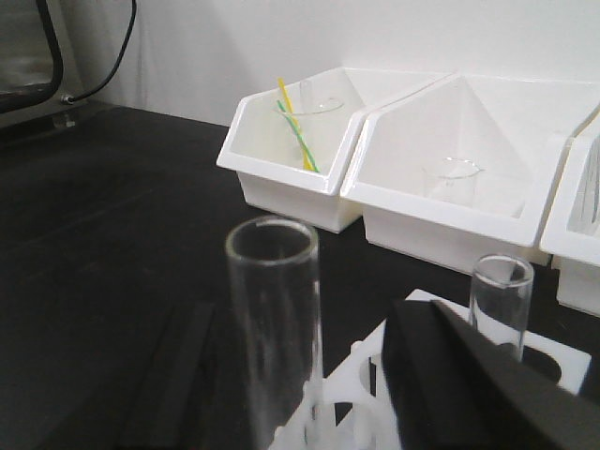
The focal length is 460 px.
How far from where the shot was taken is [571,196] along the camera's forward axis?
305 mm

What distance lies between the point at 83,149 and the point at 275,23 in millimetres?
372

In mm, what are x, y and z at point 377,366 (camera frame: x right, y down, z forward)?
(29, 59, 177)

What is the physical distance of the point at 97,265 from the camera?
0.43 meters

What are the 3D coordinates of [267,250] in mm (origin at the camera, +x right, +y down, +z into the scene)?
(-8, 9, 102)

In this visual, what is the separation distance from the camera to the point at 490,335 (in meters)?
0.14

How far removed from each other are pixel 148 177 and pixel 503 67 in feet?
1.49

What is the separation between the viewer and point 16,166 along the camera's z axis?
70.8 cm

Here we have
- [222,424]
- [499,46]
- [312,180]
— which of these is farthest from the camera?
[499,46]

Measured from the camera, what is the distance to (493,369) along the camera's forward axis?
8.1 cm

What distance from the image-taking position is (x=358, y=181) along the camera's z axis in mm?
396

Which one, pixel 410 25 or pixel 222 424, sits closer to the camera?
pixel 222 424

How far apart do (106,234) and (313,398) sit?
41.2cm

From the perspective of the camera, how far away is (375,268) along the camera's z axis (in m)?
0.39

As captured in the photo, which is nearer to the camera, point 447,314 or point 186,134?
point 447,314

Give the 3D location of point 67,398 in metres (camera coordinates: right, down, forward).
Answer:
(-0.146, 0.117, 0.290)

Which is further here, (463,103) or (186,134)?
(186,134)

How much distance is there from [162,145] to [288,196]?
365 millimetres

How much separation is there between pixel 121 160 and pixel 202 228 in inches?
11.39

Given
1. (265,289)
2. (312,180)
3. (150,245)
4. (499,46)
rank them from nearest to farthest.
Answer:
1. (265,289)
2. (312,180)
3. (150,245)
4. (499,46)

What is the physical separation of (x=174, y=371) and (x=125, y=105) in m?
1.03

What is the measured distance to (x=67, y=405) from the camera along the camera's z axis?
0.28m

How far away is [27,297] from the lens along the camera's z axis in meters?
0.39
